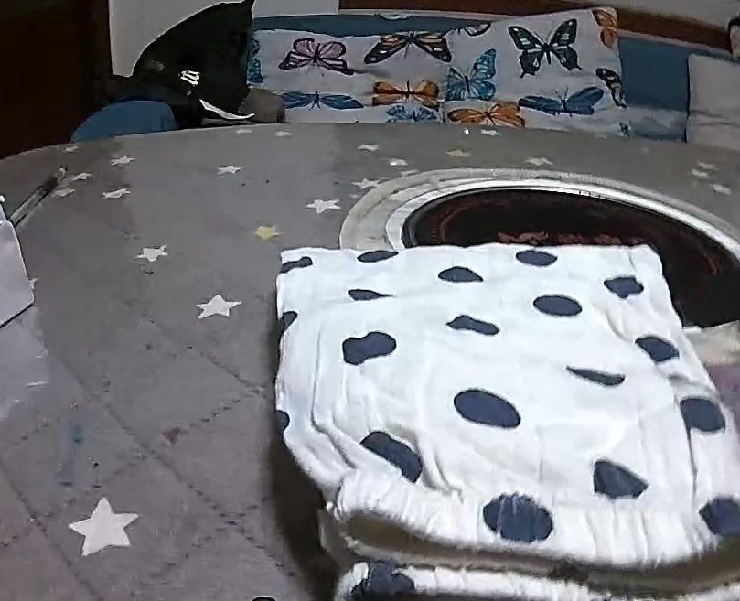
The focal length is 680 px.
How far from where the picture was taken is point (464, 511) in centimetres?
16.2

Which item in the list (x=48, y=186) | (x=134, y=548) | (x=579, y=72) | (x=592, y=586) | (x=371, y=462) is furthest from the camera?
(x=579, y=72)

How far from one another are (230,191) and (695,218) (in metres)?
0.383

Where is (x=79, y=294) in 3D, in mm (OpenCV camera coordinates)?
(-178, -11, 393)

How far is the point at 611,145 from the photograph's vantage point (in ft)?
2.350

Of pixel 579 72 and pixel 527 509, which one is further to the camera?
pixel 579 72

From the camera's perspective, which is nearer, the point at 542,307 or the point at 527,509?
the point at 527,509

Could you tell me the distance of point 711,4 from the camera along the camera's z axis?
262.3 cm

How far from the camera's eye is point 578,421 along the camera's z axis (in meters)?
0.199

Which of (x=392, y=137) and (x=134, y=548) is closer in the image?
(x=134, y=548)

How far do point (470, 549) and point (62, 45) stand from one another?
2.599 metres

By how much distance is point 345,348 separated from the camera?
243mm

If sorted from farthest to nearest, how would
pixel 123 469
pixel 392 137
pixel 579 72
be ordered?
pixel 579 72 → pixel 392 137 → pixel 123 469

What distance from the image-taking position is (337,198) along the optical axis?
0.530 meters

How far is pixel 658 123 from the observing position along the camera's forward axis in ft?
7.028

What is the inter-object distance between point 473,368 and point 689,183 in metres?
0.498

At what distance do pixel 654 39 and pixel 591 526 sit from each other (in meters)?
2.398

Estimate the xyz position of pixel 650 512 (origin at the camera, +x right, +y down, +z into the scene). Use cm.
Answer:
(7.5, 5.5, 16.5)

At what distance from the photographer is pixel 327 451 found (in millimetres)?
199

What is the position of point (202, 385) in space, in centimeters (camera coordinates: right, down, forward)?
(-7.6, 3.6, 30.2)

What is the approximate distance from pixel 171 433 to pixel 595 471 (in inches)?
6.82

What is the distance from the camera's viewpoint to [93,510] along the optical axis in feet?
0.763

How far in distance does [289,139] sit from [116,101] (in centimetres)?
118.0
